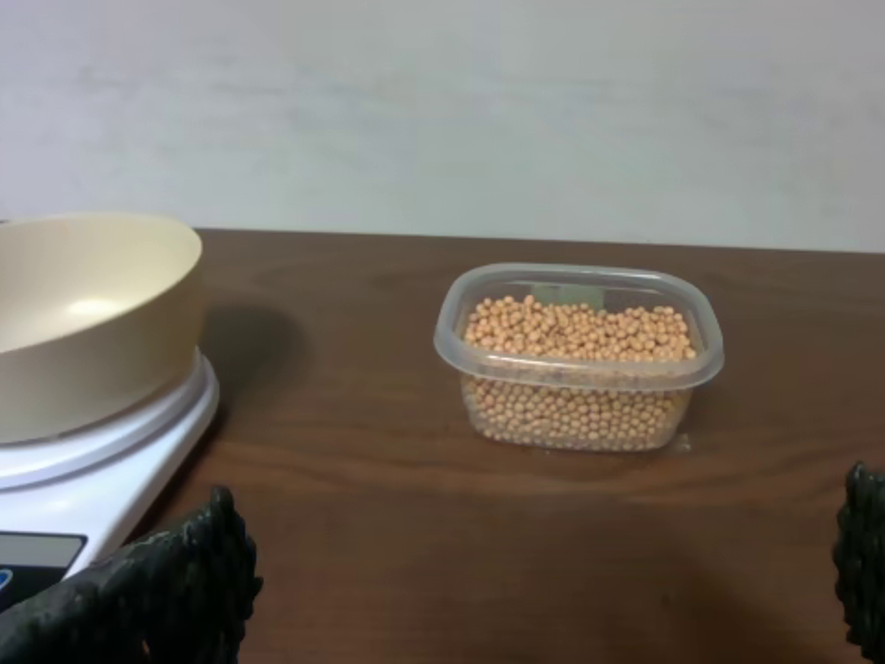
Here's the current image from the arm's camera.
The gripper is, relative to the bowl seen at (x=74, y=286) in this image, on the right.
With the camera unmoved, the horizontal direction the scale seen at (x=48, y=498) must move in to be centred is right.
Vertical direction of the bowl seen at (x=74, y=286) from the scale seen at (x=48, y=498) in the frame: up
